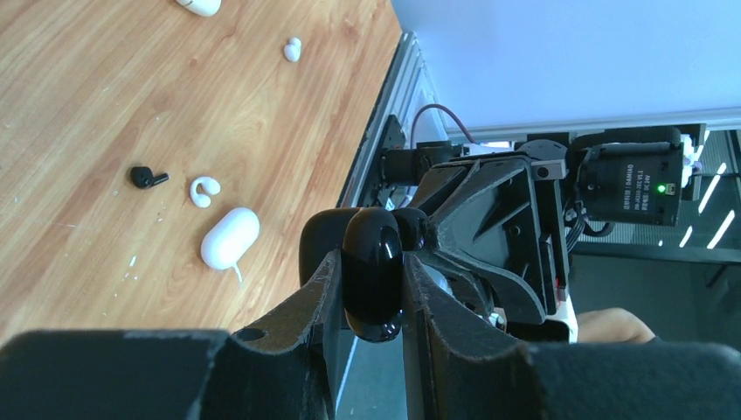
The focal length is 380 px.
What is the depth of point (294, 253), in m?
0.46
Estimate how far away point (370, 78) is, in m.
0.62
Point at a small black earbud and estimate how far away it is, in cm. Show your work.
Pixel: (145, 181)
Opposite edges: (130, 177), (168, 177)
Apparent size = 168 − 130 = 38 px
Physical size ≈ 2.8 cm
Depth = focal length × physical size ÷ apparent size = 380 × 2.8 ÷ 38 = 28.0 cm
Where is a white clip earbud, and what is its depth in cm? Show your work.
Pixel: (209, 184)
Opposite edges: (194, 202), (212, 178)
Apparent size = √((212 − 194)² + (202 − 178)²) = 30 px
Physical size ≈ 2.7 cm
Depth = focal length × physical size ÷ apparent size = 380 × 2.7 ÷ 30 = 34.2 cm
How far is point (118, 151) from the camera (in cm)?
28.0
